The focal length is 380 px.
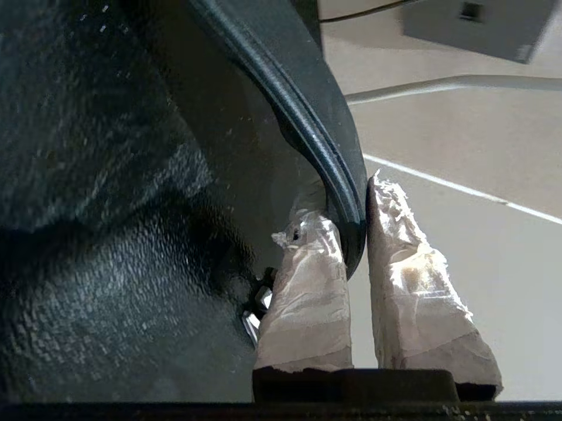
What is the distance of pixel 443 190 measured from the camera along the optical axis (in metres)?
0.44

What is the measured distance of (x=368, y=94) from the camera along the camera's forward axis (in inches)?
14.31

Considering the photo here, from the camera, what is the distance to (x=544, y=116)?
11.16 inches

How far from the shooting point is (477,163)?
1.226 feet

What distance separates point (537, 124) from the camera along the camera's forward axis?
0.29 m

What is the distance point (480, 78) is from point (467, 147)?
9.4cm

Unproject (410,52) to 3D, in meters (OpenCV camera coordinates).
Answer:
(0.104, -0.127, 0.292)

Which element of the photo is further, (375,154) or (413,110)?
(375,154)

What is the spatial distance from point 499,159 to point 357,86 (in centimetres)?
15.9

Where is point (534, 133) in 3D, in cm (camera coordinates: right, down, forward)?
(22.0, -6.8, 30.5)

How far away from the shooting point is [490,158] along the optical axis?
14.10 inches

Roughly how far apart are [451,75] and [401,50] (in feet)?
0.15

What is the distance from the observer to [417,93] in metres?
0.33

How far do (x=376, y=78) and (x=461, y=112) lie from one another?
0.273ft

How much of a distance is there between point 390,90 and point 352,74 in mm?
39

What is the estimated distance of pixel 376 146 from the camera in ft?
1.45

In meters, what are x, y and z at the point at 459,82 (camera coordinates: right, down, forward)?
(0.146, -0.106, 0.294)

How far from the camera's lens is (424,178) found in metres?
0.44

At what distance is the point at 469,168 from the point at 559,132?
4.08 inches
